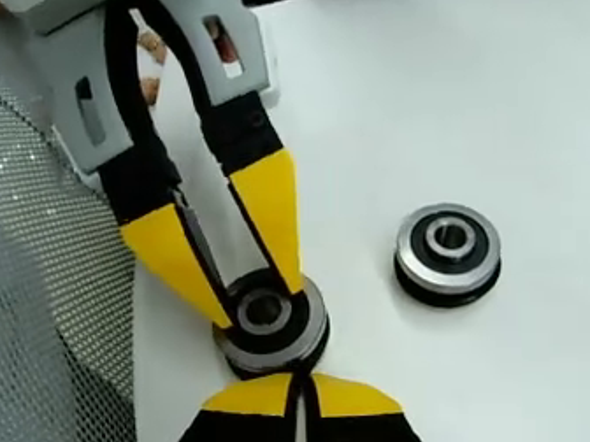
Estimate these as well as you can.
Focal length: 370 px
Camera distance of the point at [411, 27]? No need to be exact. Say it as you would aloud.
Thirty-four centimetres.
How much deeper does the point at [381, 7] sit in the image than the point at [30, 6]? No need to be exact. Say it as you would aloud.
Thirty-two centimetres.
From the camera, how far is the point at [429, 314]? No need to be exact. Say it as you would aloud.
Fourteen centimetres.
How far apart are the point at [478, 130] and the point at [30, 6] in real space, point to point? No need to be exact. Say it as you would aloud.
Twenty-four centimetres.
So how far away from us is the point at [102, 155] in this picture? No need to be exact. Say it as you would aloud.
Eleven centimetres.
